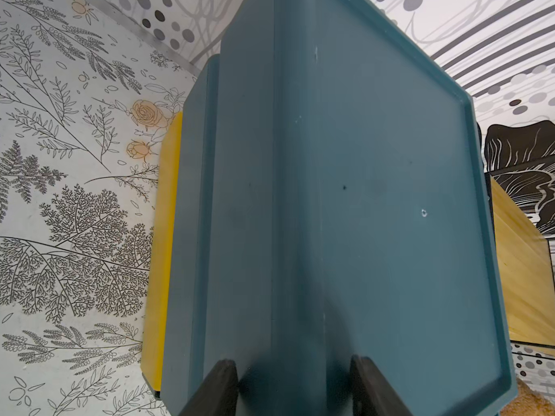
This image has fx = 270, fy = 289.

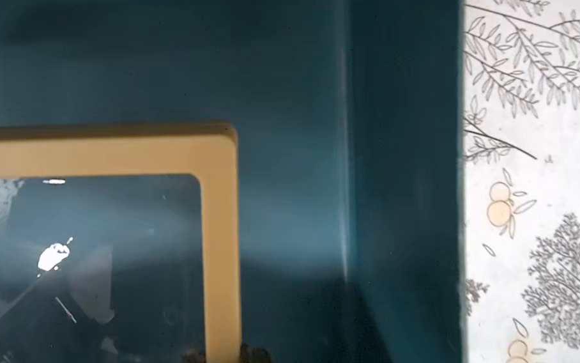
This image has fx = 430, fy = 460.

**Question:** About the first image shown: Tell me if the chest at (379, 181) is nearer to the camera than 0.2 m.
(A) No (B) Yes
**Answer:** (B) Yes

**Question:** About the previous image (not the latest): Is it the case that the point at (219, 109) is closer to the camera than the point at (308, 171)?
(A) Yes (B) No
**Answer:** (B) No

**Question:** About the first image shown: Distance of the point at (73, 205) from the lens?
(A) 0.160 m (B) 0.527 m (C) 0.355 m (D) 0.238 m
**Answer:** (D) 0.238 m

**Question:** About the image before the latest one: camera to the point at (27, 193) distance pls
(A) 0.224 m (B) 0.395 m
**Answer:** (A) 0.224 m

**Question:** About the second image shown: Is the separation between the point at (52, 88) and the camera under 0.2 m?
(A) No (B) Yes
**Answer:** (B) Yes

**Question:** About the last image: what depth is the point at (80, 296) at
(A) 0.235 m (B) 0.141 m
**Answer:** (B) 0.141 m

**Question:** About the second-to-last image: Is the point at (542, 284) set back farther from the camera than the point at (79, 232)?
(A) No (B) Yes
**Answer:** (B) Yes

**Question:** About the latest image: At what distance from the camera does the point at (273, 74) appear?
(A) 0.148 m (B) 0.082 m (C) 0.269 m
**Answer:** (A) 0.148 m

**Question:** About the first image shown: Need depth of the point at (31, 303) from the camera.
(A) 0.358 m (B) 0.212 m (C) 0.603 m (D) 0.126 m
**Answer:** (B) 0.212 m

